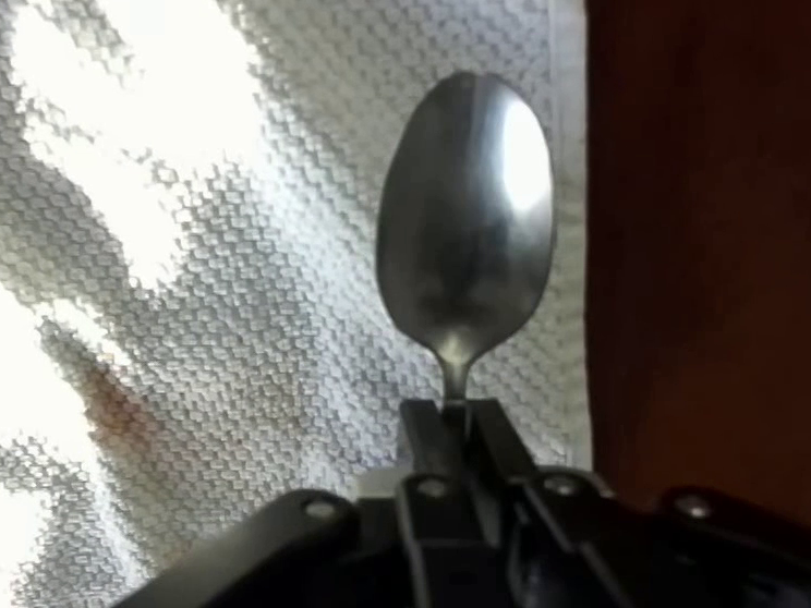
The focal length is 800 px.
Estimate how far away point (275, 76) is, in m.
0.195
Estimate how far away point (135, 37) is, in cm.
19.9
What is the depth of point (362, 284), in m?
0.217
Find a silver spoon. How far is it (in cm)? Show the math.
Location: (465, 235)
Opposite edges: (456, 403), (474, 74)
Size in pixels = √((474 − 456)² + (403 − 74)²) = 329 px
Actual size ≈ 6.4 cm
Distance from the camera = focal length × actual size / size in pixels = 800 × 6.4 / 329 = 15.6 cm
